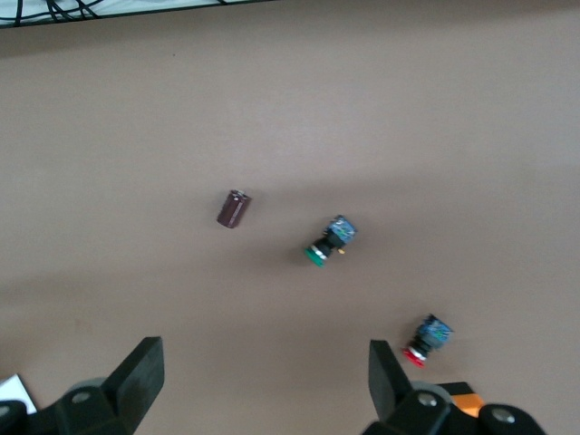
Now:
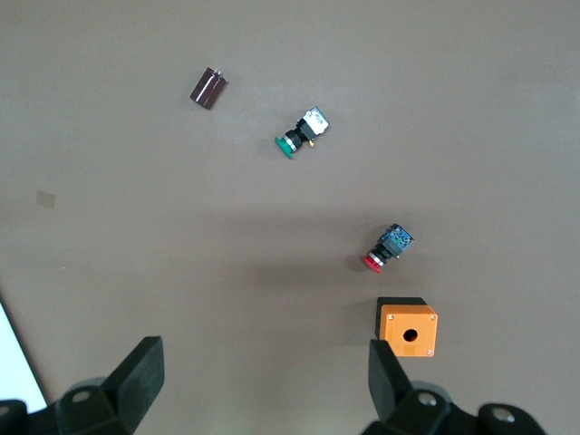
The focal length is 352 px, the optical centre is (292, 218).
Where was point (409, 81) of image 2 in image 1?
[430, 178]
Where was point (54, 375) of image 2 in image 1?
out of view
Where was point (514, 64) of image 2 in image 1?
[533, 150]
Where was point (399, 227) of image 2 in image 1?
[436, 321]
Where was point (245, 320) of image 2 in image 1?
[290, 421]
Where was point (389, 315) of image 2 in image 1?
hidden
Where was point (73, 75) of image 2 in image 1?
[100, 209]
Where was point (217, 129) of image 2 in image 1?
[245, 244]
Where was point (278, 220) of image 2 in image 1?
[314, 324]
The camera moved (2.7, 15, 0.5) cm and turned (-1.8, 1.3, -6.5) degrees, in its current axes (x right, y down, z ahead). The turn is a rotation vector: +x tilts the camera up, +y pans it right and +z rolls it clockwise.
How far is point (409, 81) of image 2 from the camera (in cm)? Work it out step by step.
In image 1: (430, 178)
Lens distortion: small
Without the rotation = (430, 178) rotated by (1.8, -1.3, 6.5) degrees = (426, 183)
Parallax in y = 183 − 81 = 102 px
Pixels from centre = 183 − 218 = -35 px
Depth = (focal length × move down − pixels from centre × move ahead) ÷ parallax = (352 × 15 − (-35) × 0.5) ÷ 102 = (5280 − (-17.5)) ÷ 102 = 5297.5 ÷ 102 = 51.9 cm
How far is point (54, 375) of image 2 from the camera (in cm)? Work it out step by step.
In image 1: out of view, so can't triangulate
Estimated depth ≈ 61.9 cm
